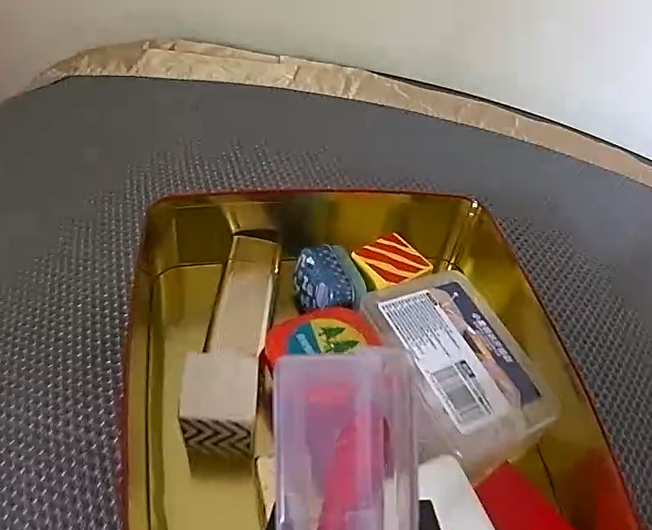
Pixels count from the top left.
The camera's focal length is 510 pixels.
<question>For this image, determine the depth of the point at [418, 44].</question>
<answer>around 19 inches</answer>
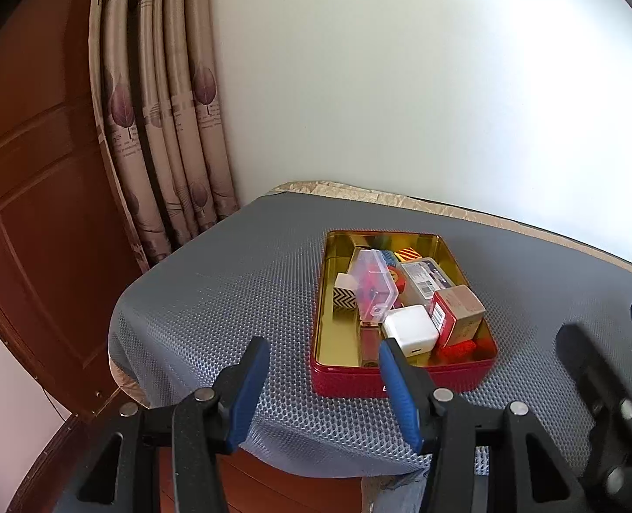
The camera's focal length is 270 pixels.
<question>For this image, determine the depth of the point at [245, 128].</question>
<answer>around 30 inches</answer>
